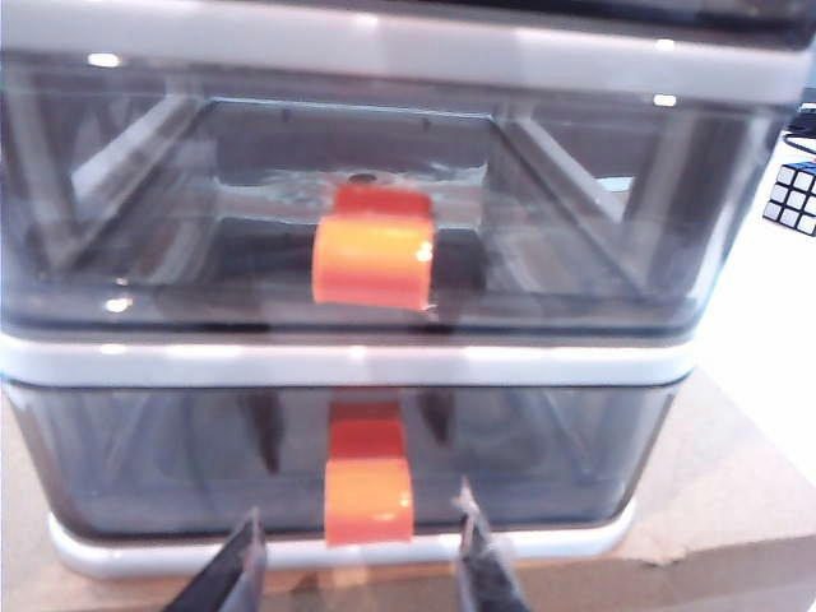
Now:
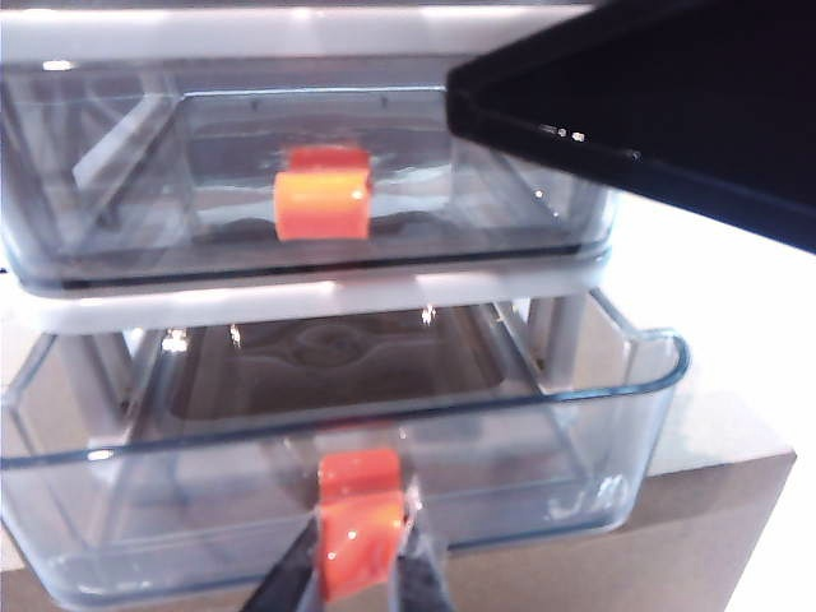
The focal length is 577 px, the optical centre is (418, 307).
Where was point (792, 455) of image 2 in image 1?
out of view
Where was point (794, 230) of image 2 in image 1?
moved
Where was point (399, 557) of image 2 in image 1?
on the gripper
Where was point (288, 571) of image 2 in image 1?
on the gripper
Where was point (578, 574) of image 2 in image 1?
out of view
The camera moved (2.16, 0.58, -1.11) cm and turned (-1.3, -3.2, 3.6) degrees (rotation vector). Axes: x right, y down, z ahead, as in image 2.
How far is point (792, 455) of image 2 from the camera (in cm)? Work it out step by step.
Same point in image 1: out of view, so can't triangulate
Depth by eye ≈ 15.4 cm
